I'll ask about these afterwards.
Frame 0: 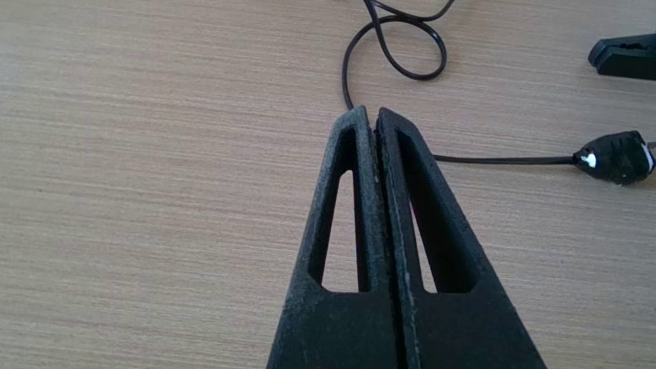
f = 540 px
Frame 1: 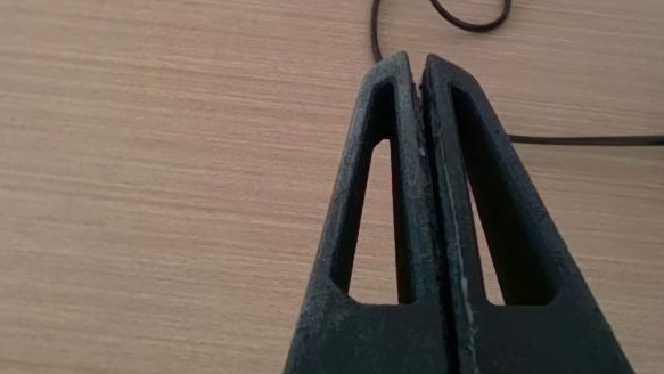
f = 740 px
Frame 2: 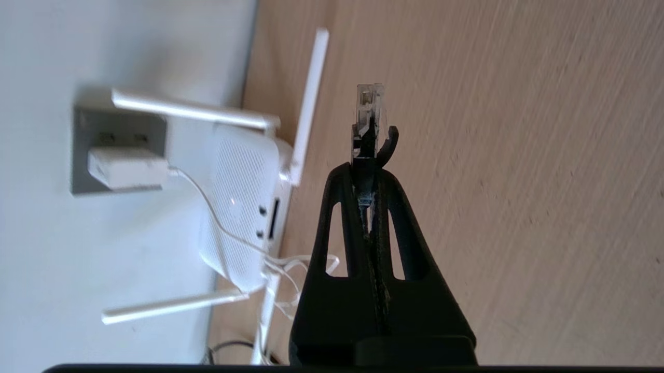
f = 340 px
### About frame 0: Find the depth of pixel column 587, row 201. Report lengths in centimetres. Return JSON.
{"answer_cm": 32.1}

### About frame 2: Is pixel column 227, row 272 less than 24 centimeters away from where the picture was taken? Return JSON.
{"answer": false}

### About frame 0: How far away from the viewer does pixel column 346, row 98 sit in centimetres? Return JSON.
{"answer_cm": 34.2}

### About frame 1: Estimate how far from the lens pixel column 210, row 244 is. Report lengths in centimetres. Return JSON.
{"answer_cm": 29.1}

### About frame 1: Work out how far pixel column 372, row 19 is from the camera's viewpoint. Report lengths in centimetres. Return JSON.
{"answer_cm": 35.4}

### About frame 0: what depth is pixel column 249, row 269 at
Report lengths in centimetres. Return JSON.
{"answer_cm": 28.1}

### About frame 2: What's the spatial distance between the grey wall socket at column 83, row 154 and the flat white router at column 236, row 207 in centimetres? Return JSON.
{"answer_cm": 16.4}

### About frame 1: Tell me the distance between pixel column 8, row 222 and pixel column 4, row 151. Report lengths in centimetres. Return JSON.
{"answer_cm": 3.3}

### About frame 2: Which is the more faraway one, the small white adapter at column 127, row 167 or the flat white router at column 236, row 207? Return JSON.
{"answer": "flat white router"}

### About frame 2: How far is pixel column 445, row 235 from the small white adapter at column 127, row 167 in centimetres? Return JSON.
{"answer_cm": 30.7}

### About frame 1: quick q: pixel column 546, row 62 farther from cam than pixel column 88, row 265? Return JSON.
{"answer": true}

